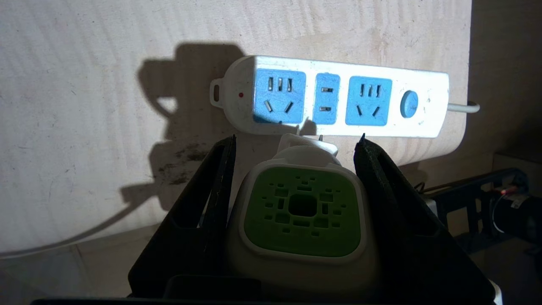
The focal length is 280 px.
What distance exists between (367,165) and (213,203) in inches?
2.35

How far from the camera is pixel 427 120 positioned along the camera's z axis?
0.699 feet

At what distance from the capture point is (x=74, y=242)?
8.23 inches

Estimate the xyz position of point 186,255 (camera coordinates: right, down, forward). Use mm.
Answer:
(-22, 25, 70)

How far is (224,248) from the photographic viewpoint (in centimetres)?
8.2

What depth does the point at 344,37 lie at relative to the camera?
0.215 m

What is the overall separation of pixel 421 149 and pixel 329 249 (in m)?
0.230

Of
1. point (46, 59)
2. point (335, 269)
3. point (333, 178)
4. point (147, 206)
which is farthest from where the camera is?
point (147, 206)

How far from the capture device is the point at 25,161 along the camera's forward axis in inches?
7.33

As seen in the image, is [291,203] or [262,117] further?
[262,117]

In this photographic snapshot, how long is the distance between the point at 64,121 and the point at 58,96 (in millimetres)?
17

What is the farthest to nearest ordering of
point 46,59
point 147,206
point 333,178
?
point 147,206
point 46,59
point 333,178

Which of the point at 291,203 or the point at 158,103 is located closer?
the point at 291,203

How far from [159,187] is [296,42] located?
0.152 m

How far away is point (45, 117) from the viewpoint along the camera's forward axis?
0.183 meters

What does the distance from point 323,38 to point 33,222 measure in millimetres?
252

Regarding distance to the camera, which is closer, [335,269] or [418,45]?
[335,269]

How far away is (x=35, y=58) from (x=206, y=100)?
0.108 meters

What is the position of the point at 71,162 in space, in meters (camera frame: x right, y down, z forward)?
(-0.140, 0.004, 0.193)

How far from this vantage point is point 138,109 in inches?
7.67

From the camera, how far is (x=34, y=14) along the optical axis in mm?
170

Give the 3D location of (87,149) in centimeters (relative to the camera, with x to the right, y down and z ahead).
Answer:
(-12.9, -0.5, 19.3)

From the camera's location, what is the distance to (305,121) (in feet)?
0.629
